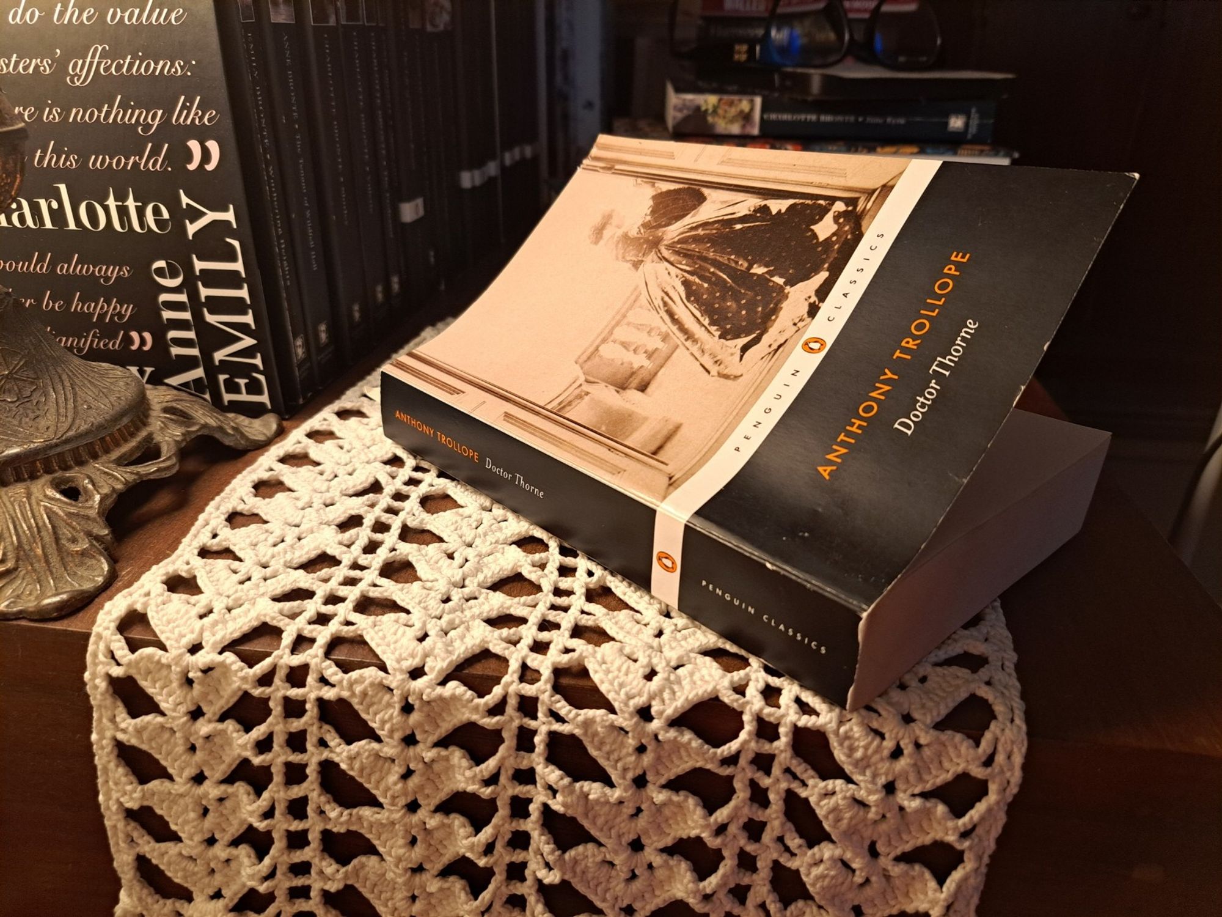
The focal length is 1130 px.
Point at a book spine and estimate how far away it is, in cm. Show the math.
Position in the image: (627, 539)
Endpoints: (381, 396), (854, 664)
Size in pixels = √((854 − 381)² + (664 − 396)²) = 544 px
True size ≈ 16.2 cm
Depth = focal length × true size ÷ size in pixels = 1130 × 16.2 ÷ 544 = 33.7 cm
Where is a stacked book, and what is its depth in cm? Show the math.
Position in the image: (843, 109)
Endpoints: (667, 101), (995, 116)
Size in pixels = √((995 − 667)² + (116 − 101)²) = 328 px
True size ≈ 17.5 cm
Depth = focal length × true size ÷ size in pixels = 1130 × 17.5 ÷ 328 = 60.3 cm
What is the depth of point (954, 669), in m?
0.317
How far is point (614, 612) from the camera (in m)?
0.340
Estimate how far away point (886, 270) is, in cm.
33.7
